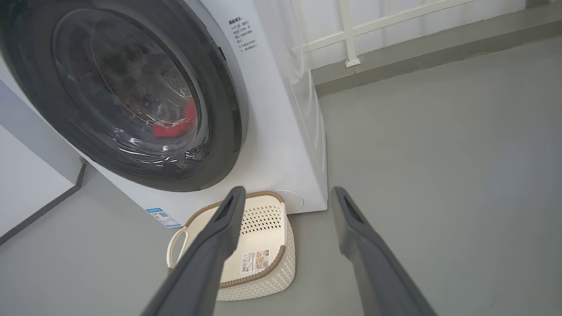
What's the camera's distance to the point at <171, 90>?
531 mm
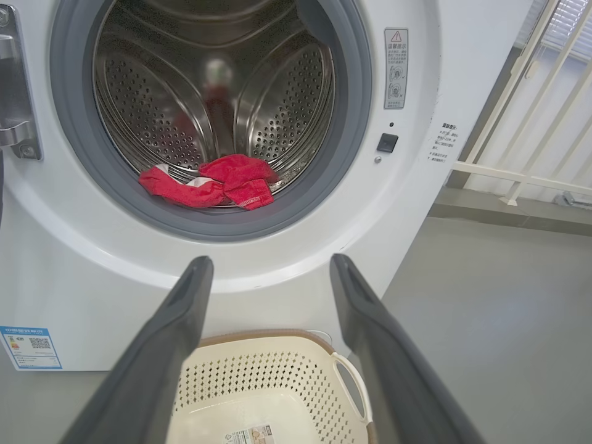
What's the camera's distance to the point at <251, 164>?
450 mm
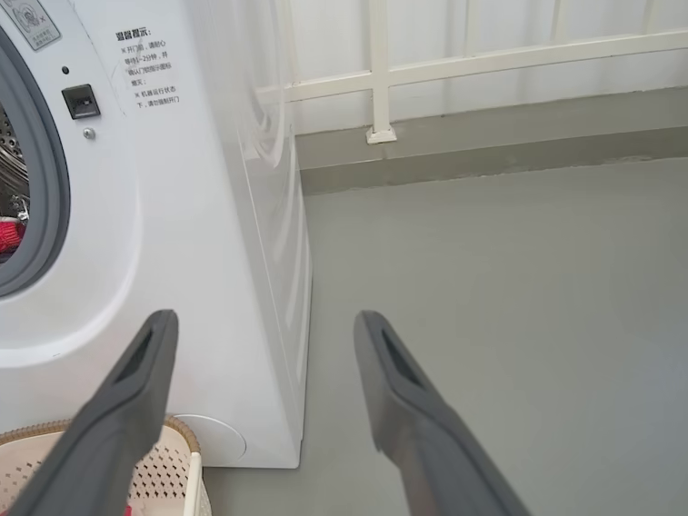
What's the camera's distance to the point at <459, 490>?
67 mm
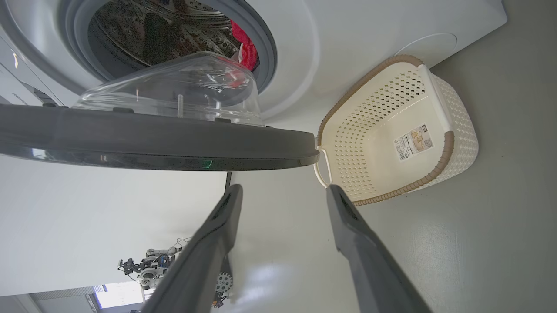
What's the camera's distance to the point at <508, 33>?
291 mm
